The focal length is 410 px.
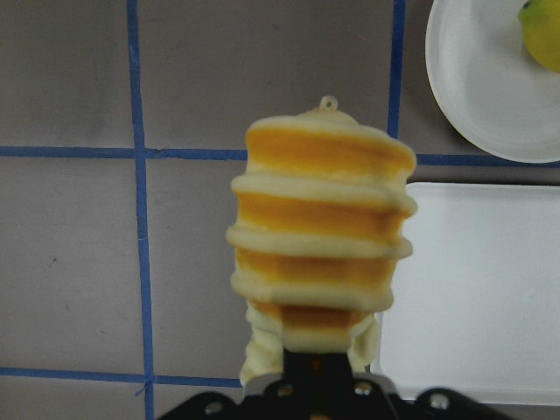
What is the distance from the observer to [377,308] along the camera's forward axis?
0.14m

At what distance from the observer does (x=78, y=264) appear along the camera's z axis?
41.5cm

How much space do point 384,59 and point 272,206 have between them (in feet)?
0.93

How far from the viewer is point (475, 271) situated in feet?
1.29

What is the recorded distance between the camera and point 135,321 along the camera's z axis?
1.389ft

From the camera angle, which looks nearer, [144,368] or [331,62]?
[331,62]

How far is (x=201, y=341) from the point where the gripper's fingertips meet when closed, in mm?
292

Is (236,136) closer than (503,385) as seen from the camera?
Yes

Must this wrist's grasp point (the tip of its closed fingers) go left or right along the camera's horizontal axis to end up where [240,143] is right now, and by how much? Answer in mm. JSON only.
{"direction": "left", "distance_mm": 51}

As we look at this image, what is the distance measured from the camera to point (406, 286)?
399mm

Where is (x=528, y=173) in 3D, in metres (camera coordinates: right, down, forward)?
(0.229, -0.034, 0.377)

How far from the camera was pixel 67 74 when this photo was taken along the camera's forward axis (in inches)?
14.94

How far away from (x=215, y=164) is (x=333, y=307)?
276 millimetres

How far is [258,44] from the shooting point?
367 millimetres

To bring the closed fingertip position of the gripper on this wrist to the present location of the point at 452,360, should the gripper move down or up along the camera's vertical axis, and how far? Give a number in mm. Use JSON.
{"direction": "down", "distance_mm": 95}

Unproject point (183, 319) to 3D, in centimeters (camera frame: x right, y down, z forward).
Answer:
(-10.2, 11.3, 42.0)

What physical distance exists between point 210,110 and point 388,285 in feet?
0.93

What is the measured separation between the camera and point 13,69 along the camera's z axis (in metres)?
0.38

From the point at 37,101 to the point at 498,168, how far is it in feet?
1.44

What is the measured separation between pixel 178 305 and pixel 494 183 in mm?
332

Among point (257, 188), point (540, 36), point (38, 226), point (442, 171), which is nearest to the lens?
point (257, 188)

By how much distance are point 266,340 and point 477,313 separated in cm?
32.6

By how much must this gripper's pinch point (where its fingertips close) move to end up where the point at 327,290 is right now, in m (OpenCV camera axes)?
(0.003, -0.031, -0.025)

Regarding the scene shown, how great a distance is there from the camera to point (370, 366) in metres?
0.41

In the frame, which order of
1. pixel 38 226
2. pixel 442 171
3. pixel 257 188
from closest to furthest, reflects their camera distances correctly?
1. pixel 257 188
2. pixel 442 171
3. pixel 38 226

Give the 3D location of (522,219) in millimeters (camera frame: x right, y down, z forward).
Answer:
(228, 9, 384)
